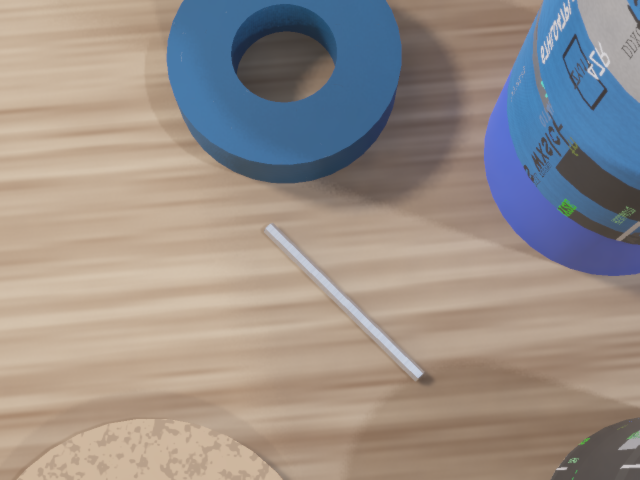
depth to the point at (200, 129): 11.4 in
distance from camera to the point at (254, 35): 12.3 in
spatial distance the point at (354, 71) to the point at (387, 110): 0.6 in
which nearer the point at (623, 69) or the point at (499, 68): the point at (623, 69)
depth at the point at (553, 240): 11.1 in
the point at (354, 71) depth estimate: 11.5 in
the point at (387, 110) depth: 11.6 in
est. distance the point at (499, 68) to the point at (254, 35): 3.1 in
